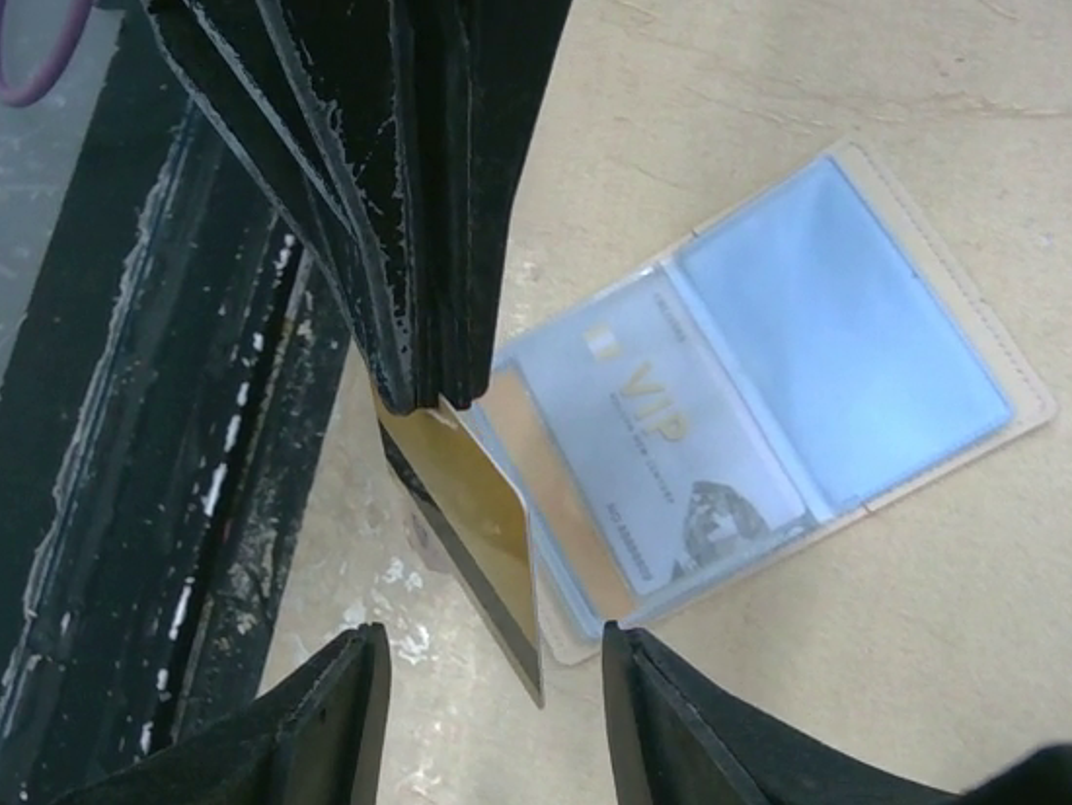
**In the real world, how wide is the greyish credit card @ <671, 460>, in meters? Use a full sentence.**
Edge to edge, the greyish credit card @ <671, 460> spans 0.054 meters.

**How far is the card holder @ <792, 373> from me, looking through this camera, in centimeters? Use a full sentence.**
From the viewpoint of this photo, the card holder @ <792, 373> is 25.0 centimeters away.

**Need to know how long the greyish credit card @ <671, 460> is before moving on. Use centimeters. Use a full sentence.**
The estimated length of the greyish credit card @ <671, 460> is 9.0 centimeters.

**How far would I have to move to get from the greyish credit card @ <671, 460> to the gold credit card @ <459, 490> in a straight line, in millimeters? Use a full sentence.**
A straight line from the greyish credit card @ <671, 460> to the gold credit card @ <459, 490> would be 114 millimeters long.

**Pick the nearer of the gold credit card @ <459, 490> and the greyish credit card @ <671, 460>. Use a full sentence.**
Looking at the gold credit card @ <459, 490> and the greyish credit card @ <671, 460>, the camera sits closer to the gold credit card.

